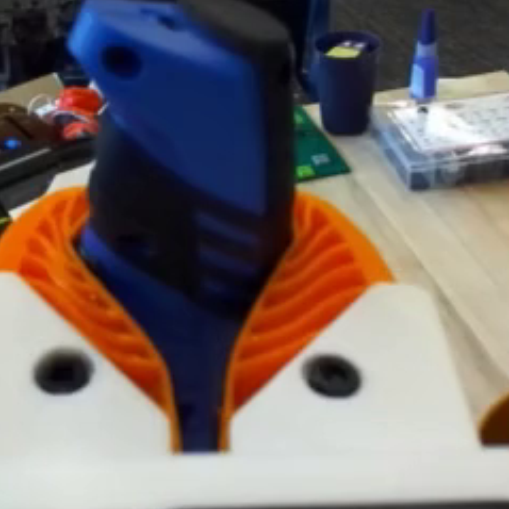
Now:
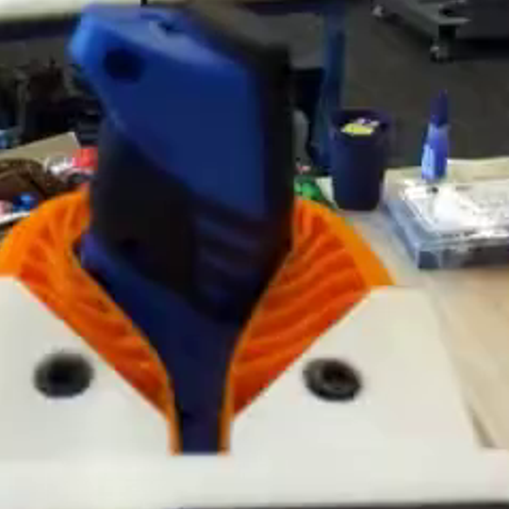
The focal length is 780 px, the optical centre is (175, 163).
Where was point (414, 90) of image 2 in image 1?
[401, 9]
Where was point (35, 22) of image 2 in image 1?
out of view
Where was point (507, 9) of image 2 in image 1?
out of view
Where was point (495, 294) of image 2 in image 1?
[488, 211]
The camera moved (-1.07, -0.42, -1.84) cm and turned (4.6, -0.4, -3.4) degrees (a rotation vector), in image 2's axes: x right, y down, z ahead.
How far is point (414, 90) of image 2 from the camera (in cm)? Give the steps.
Match in image 1: (401, 9)
Lens distortion: small
With the camera's turn undone = (401, 9) rotated by (-4.6, 0.4, 3.4) degrees = (411, 87)
Disparity in x = 411 - 414 = -3 px, too small to triangulate
Estimated depth ≈ 331.7 cm
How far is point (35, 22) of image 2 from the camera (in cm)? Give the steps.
Match in image 1: out of view, so can't triangulate
Estimated depth ≈ 211.5 cm
